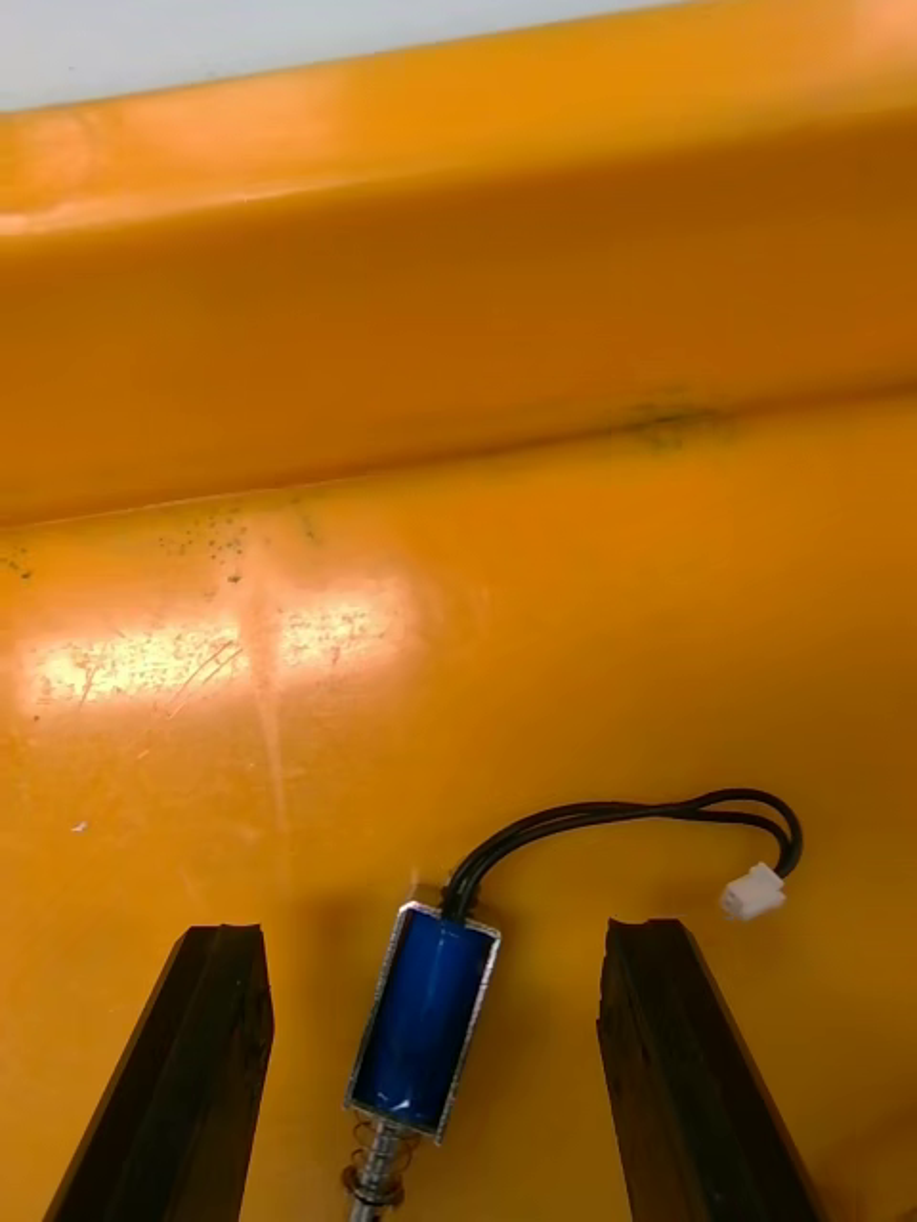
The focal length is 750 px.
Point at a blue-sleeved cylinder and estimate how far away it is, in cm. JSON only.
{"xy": [411, 1054], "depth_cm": 10.5}
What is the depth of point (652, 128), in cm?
6.7
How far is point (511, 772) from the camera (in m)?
0.123
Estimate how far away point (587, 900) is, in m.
0.120
